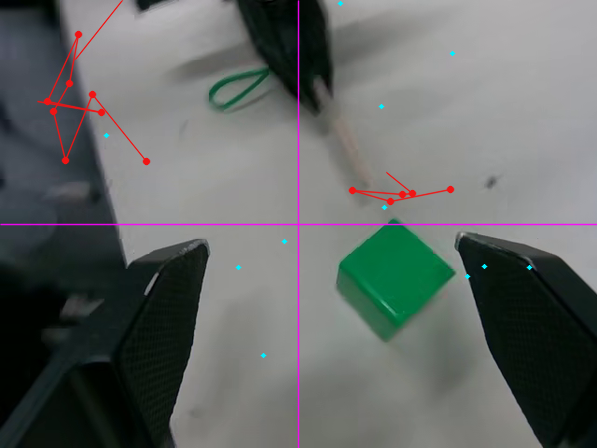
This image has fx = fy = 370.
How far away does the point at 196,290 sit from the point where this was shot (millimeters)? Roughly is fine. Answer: 92mm
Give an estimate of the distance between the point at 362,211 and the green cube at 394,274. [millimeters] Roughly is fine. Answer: 47mm
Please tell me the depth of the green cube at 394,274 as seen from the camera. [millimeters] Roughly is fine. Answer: 123mm
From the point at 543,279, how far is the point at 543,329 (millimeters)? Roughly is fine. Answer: 9mm
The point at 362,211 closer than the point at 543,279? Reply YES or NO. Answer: NO
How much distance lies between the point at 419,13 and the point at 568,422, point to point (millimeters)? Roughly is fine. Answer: 237mm
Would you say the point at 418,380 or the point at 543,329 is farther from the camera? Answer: the point at 418,380
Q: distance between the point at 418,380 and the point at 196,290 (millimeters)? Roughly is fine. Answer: 83mm
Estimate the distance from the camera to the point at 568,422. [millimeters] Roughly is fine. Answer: 63mm
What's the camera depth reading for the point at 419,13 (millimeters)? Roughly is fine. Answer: 229mm
